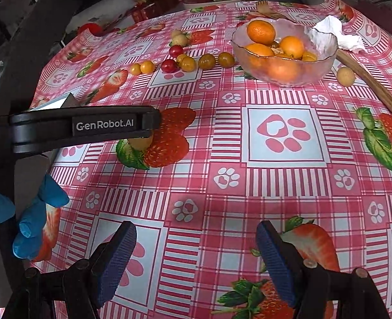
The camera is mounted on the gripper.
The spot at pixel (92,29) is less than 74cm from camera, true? no
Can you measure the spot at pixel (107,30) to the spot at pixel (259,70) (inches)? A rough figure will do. 94
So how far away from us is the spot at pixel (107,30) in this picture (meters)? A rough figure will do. 1.75
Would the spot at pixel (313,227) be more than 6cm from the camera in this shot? yes
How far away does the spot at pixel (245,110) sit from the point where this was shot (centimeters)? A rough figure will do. 18
